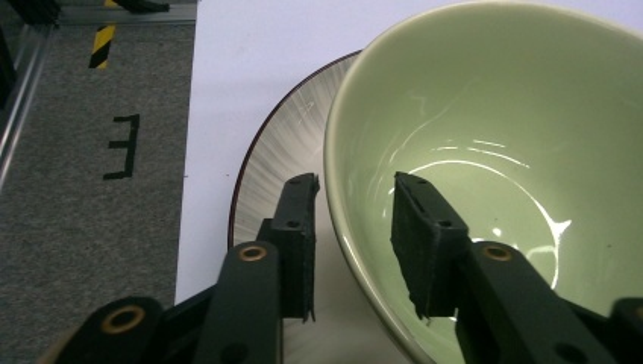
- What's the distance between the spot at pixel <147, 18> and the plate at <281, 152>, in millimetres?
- 1150 millimetres
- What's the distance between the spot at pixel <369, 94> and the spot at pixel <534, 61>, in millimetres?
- 63 millimetres
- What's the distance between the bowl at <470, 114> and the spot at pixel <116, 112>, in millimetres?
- 948 millimetres
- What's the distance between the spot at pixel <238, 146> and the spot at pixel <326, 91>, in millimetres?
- 48 millimetres
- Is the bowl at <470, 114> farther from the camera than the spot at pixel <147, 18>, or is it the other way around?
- the spot at pixel <147, 18>
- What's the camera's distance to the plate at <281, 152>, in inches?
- 5.1 inches
